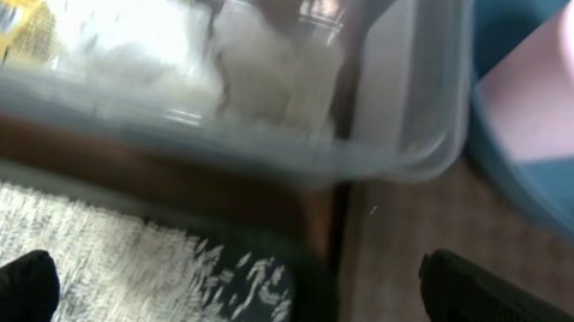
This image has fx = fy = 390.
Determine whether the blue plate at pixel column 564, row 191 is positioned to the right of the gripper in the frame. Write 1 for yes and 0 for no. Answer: 1
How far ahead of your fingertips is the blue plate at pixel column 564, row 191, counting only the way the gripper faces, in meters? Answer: Estimated 0.126 meters.
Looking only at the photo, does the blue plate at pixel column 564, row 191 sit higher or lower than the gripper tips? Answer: In the photo, the blue plate at pixel column 564, row 191 appears higher than the gripper tips.
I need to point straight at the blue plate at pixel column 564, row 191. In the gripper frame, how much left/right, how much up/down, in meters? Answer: The gripper should go 0.200 meters to the right and 0.063 meters down.
